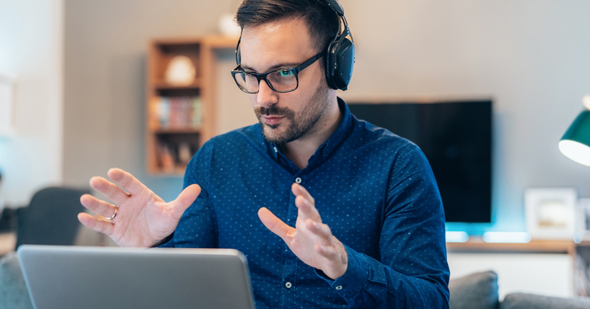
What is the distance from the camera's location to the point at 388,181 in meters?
1.26

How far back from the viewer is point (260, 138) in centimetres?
142

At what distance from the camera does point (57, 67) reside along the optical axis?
4027mm

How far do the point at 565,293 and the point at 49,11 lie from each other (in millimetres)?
4075

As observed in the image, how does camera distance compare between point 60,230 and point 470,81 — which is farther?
point 470,81

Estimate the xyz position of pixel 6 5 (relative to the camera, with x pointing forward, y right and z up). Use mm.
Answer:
(3842, -2137, 1107)

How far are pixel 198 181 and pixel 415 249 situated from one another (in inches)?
23.7

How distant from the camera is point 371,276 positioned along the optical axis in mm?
923

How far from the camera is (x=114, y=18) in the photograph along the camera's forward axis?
398 centimetres

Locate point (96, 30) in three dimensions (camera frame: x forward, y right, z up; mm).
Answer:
(4004, -1534, 960)

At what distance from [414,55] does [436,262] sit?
108 inches

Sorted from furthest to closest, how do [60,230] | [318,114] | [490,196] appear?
[490,196], [60,230], [318,114]

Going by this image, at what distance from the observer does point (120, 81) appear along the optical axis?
396 centimetres

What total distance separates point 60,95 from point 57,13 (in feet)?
2.08

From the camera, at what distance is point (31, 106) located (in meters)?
3.88

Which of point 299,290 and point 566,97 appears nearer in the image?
point 299,290

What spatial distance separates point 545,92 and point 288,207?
2.82 metres

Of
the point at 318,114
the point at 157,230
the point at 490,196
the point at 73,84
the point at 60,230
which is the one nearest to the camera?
the point at 157,230

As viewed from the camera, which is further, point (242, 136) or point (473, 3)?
point (473, 3)

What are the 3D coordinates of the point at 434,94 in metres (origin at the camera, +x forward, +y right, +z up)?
(3.61, 0.97, 0.42)

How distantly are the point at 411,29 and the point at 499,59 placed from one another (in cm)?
64

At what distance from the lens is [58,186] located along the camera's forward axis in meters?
2.63

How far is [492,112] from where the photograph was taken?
11.2 ft
